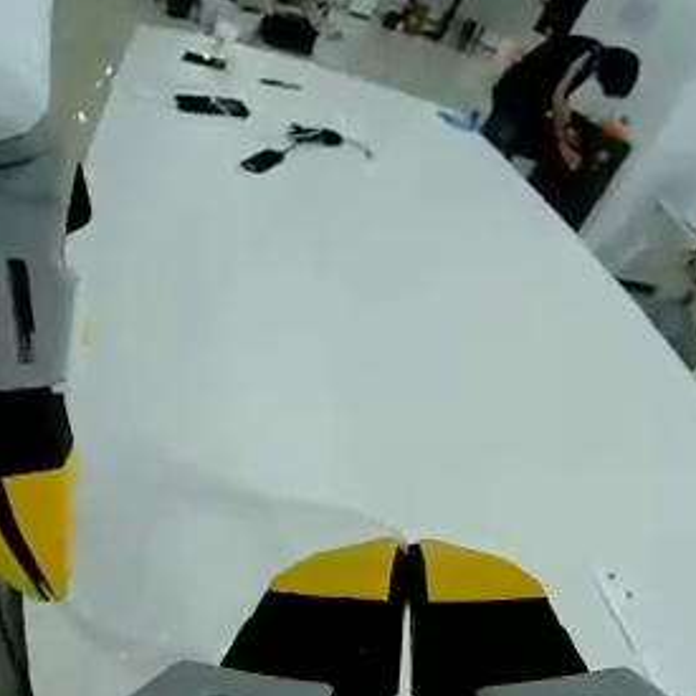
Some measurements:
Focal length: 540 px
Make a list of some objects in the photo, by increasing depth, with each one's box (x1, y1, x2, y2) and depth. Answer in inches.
- black cable: [240, 124, 375, 175]; 43.3 in
- black bag: [258, 13, 319, 56]; 180.7 in

